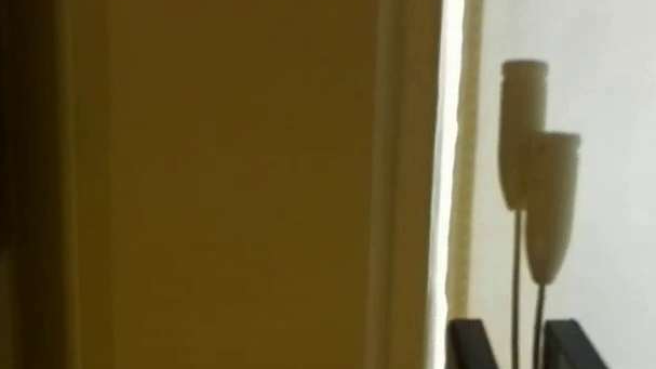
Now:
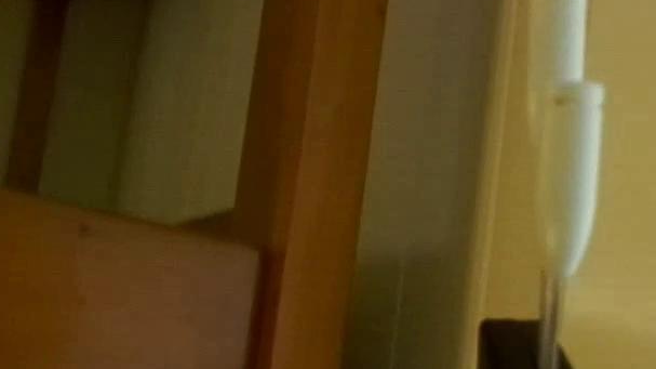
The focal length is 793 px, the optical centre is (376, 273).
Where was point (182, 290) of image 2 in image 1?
out of view
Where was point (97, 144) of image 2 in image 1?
out of view
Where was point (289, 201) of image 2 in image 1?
out of view
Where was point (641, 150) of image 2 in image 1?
out of view
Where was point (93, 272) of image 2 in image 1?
out of view
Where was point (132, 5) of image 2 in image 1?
out of view
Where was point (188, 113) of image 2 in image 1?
out of view
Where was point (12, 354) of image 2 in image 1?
out of view
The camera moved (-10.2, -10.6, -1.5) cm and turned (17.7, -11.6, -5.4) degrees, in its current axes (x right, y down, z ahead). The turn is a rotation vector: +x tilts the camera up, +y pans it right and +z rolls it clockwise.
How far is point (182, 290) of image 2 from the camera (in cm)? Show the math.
Same point in image 1: out of view, so can't triangulate
Estimated depth ≈ 36.8 cm
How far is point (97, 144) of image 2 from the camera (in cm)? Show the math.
Same point in image 1: out of view, so can't triangulate
Estimated depth ≈ 136.2 cm
